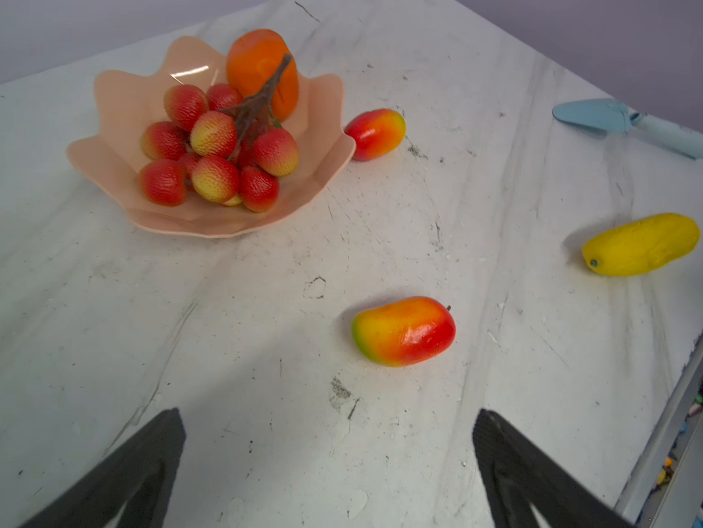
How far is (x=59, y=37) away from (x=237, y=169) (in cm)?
37.1

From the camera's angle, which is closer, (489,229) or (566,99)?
(489,229)

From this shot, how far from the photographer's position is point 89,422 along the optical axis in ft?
0.677

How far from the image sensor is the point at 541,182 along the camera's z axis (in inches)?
14.98

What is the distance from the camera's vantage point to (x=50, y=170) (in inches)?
11.53

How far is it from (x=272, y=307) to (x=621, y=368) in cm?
31.8

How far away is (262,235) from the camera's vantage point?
0.295 meters

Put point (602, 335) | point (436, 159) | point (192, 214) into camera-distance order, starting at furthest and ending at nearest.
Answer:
1. point (436, 159)
2. point (602, 335)
3. point (192, 214)

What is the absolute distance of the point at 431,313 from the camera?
23.5cm

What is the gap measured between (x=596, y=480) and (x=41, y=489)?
1.302 feet

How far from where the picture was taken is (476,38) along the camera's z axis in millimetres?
522

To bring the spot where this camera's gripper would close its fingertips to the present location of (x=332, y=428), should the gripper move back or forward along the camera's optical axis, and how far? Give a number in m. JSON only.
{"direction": "forward", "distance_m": 0.135}

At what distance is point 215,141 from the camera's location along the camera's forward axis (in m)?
0.241

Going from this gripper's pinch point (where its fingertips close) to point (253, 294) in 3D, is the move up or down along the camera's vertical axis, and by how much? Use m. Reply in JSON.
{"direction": "up", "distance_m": 0.024}

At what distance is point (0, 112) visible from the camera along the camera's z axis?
0.317 m

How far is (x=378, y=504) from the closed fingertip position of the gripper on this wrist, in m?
0.162

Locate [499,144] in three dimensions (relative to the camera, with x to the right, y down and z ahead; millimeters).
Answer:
(193, -147, 403)

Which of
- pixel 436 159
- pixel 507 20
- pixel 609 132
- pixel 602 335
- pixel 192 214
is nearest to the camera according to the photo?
pixel 192 214

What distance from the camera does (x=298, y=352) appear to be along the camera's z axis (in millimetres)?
250

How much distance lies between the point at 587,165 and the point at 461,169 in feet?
0.572

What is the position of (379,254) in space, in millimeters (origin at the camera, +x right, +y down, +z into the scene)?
(27, -9, 303)

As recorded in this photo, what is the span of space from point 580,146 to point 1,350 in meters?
0.655

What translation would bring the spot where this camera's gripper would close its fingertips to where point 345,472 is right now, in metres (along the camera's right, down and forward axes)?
(0.002, 0.092, 0.123)

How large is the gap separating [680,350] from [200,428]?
1.417 ft

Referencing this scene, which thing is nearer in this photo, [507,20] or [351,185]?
[351,185]

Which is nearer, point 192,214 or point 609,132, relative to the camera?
point 192,214

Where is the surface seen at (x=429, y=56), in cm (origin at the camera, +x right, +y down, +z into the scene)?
(12.3, -30.7, 47.7)
